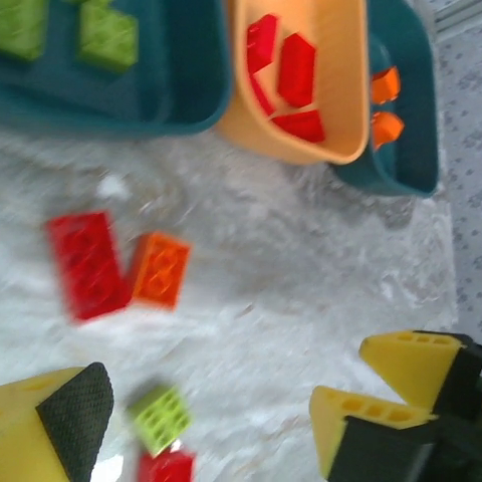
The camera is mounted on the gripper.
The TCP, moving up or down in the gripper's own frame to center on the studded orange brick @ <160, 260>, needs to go 5.8 cm down.
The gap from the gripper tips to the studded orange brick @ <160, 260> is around 20.3 cm.
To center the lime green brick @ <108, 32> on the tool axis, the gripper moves 12.2 cm left and 8.5 cm up.
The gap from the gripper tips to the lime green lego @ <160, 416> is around 20.4 cm.
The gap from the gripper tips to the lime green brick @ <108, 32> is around 26.5 cm.
